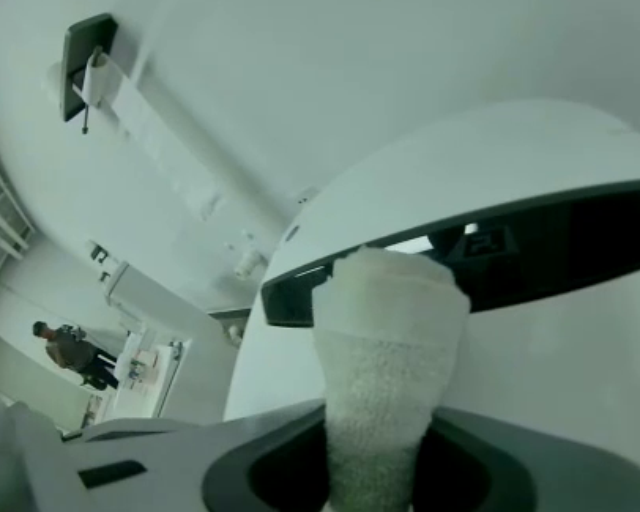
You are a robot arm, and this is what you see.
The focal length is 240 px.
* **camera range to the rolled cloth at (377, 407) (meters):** 0.056
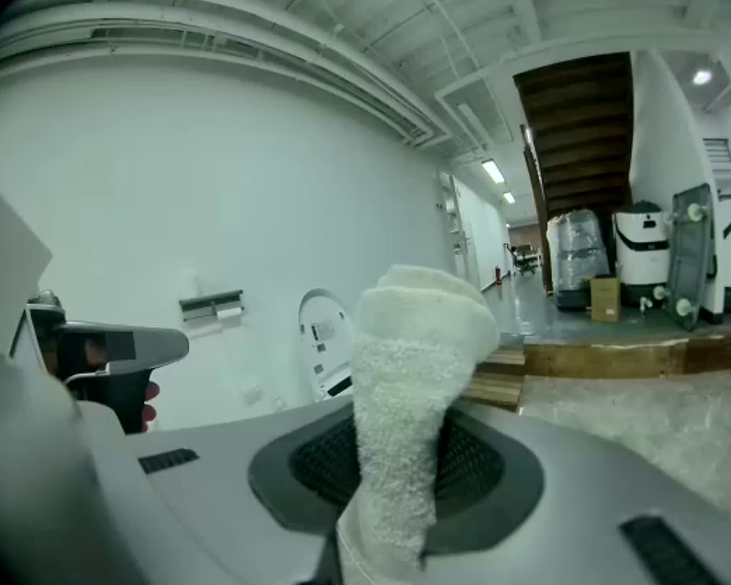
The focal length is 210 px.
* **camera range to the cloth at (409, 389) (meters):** 0.067
